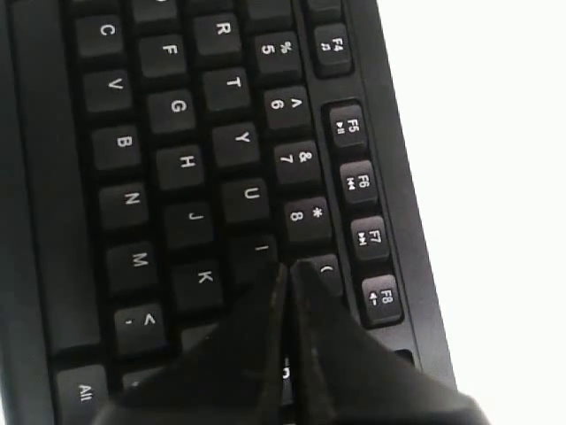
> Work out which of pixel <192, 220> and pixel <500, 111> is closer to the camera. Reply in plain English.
That would be pixel <192, 220>.
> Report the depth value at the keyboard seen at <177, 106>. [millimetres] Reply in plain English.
About 144 mm from the camera.
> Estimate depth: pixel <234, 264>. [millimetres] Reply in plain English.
Depth: 140 mm.
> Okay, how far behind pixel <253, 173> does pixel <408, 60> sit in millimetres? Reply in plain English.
By about 25 mm.
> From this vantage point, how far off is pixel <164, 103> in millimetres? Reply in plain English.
Approximately 143 mm.
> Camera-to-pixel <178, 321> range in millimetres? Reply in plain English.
139 mm, roughly.
